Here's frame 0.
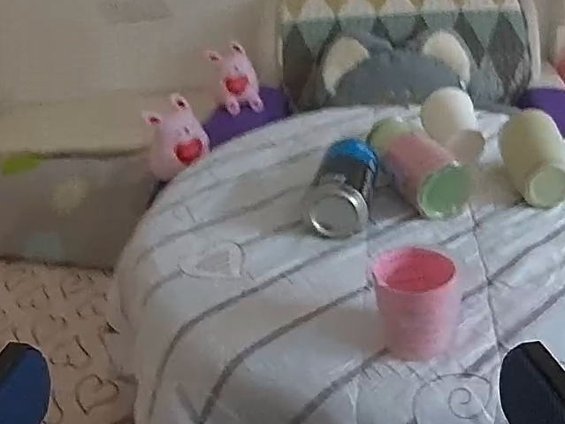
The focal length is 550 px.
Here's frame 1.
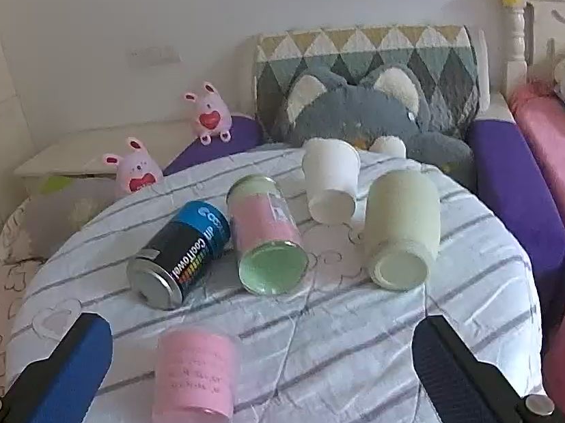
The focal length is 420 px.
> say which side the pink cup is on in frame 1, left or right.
left
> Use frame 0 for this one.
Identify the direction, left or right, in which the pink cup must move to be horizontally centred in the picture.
left
